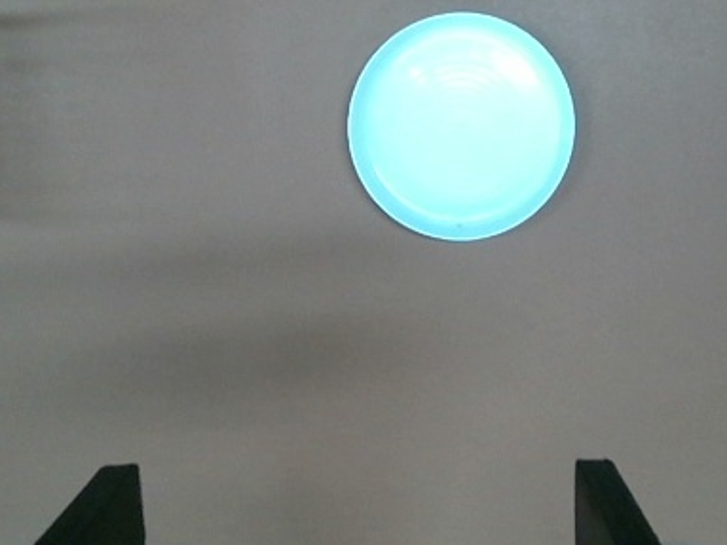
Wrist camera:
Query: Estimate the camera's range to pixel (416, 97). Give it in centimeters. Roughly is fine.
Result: It's roughly 60 cm from the lens.
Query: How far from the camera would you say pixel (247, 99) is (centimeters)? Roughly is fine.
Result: Approximately 61 cm.
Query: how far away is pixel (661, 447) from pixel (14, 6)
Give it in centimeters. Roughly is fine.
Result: About 67 cm, straight-line.
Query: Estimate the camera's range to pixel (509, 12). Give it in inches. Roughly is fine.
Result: It's 23 in away.
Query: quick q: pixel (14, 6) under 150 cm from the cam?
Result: yes
